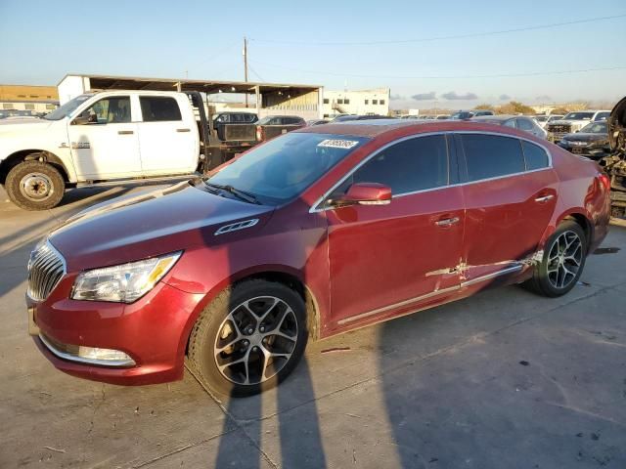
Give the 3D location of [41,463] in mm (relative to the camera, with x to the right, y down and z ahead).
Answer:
(-1391, 1175, 2385)

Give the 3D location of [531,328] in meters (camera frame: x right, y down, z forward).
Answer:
(1.83, 0.79, 3.89)

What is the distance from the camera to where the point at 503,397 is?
295 cm

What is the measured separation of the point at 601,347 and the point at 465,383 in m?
1.31

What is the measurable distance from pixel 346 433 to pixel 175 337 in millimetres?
1097

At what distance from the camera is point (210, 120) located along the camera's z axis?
11992mm

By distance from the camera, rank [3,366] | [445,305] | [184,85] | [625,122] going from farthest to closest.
[184,85], [625,122], [445,305], [3,366]

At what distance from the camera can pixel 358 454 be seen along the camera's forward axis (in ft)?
8.04

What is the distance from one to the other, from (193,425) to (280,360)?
2.14 ft

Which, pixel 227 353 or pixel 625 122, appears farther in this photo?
pixel 625 122

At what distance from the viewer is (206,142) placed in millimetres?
9906

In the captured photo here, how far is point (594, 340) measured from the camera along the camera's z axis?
369 cm

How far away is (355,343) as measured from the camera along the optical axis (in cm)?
367

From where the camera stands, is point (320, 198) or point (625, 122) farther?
point (625, 122)

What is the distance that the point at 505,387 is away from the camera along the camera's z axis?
306 cm

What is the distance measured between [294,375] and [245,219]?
1.15 meters

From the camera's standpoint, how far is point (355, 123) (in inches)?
150

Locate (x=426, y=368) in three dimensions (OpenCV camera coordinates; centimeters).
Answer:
(80, 95, 328)

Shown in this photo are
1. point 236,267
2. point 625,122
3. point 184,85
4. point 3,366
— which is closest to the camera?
point 236,267

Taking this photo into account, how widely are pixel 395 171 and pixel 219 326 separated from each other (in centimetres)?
163

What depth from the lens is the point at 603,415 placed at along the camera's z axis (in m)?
2.76

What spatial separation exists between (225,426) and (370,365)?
1.13 m

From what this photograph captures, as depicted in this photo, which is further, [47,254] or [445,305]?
[445,305]
